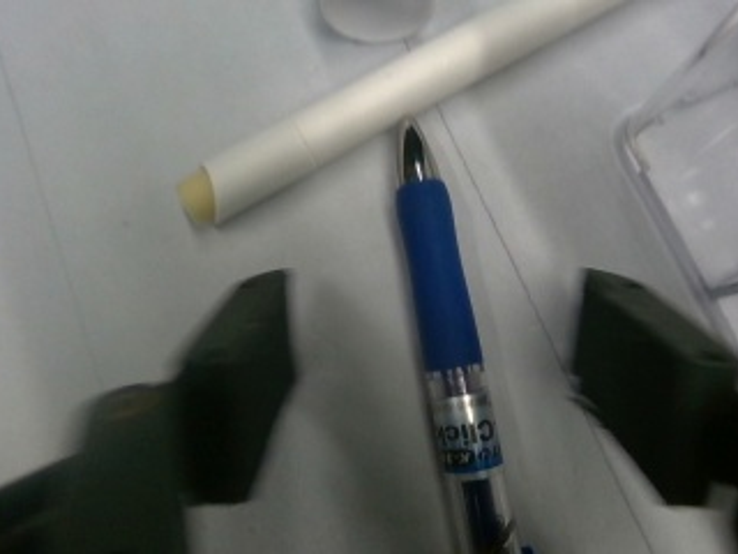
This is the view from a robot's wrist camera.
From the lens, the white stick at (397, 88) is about 11.2 cm away.
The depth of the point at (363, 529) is 10.2 cm.
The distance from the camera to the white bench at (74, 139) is 12.0 cm.
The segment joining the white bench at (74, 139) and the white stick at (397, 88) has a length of 7.7 cm.
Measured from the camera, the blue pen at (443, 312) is 9.9 cm away.
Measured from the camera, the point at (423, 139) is 11.2 cm away.
